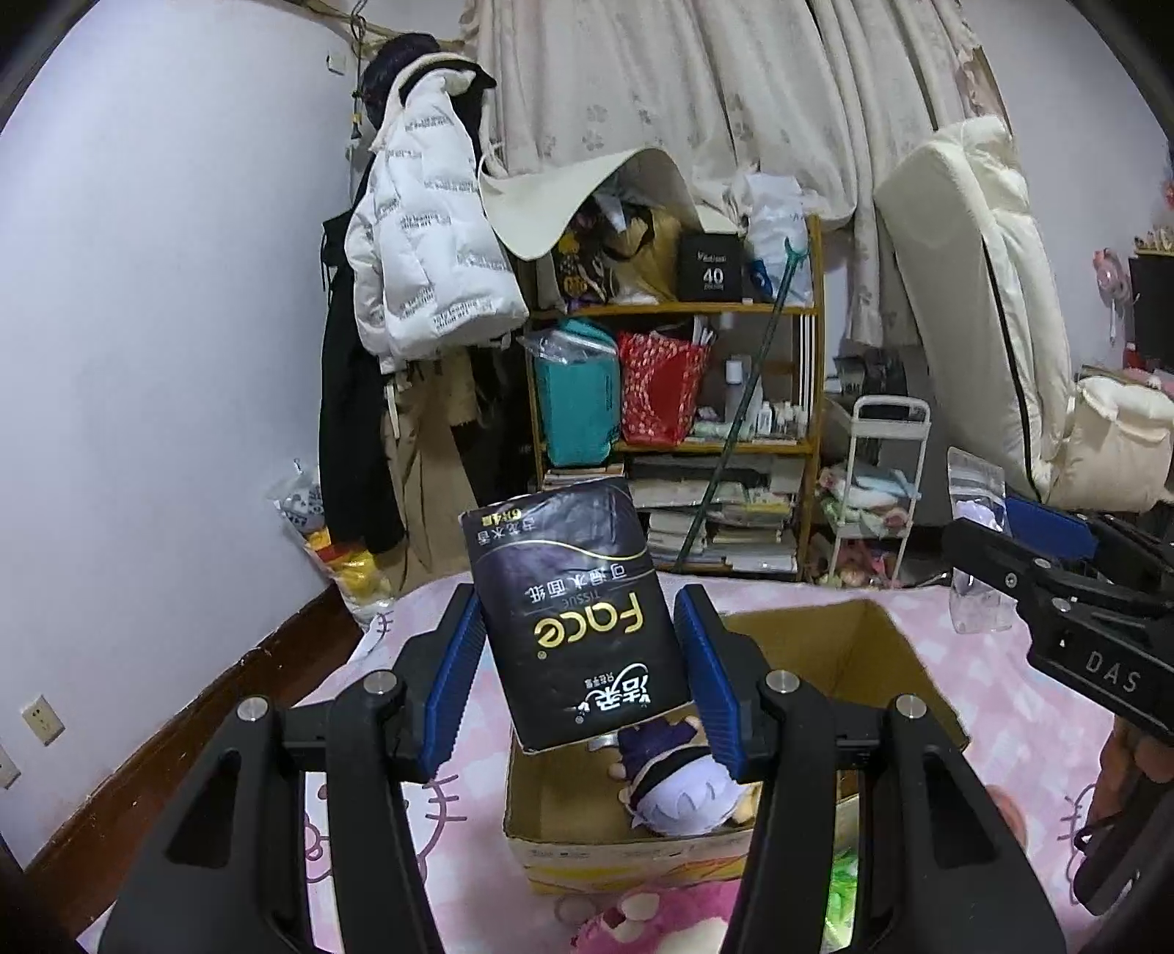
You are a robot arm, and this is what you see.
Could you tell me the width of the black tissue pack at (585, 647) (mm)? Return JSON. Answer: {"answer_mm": 44}
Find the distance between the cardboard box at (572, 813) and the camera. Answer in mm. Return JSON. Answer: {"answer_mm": 244}
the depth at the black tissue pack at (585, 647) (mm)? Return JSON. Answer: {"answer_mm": 101}
